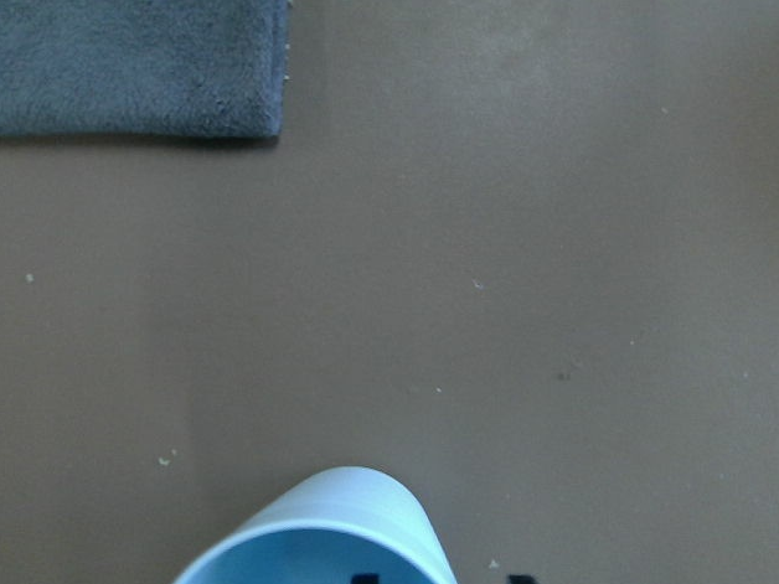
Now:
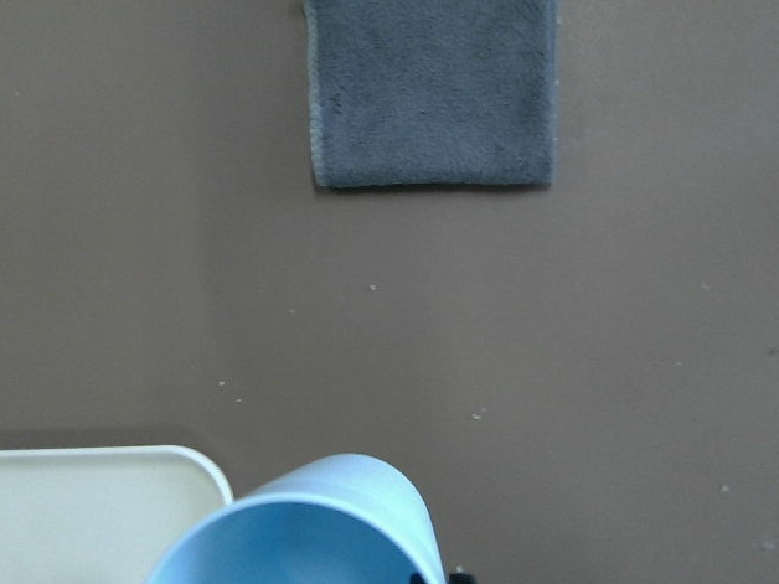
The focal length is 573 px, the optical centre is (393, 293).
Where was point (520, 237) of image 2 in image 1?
[233, 212]
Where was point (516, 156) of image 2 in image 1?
[217, 96]
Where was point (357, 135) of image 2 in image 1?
[3, 61]
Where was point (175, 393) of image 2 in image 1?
out of view
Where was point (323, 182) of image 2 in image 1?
out of view
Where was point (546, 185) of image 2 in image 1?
[267, 143]
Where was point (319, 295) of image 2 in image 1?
out of view
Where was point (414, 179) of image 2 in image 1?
[80, 124]
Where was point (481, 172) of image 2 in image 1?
[170, 118]
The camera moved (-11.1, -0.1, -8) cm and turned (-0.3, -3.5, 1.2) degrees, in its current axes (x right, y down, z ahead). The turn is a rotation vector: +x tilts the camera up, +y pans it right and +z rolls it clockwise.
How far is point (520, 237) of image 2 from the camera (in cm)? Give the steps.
In image 1: (233, 212)
Lens distortion: small
With the camera's turn undone = (233, 212) rotated by (0.3, 3.5, -1.2) degrees = (268, 213)
Shift in x = 268 − 520 = -252 px
Pixels from centre = 268 − 393 = -125 px
Depth = (focal length × move right − pixels from centre × move ahead) / shift = (573 × (-11.1) − (-125) × (-8)) / (-252) = (-6360.3 − 1000) / (-252) = -7360.3 / (-252) = 29.2 cm
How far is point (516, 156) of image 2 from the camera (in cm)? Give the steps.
In image 1: (217, 96)
Lens distortion: small
With the camera's turn undone = (217, 96) rotated by (0.3, 3.5, -1.2) degrees = (250, 99)
Shift in x = 250 − 516 = -266 px
Pixels from centre = 250 − 393 = -143 px
Depth = (focal length × move right − pixels from centre × move ahead) / shift = (573 × (-11.1) − (-143) × (-8)) / (-266) = (-6360.3 − 1144) / (-266) = -7504.3 / (-266) = 28.2 cm
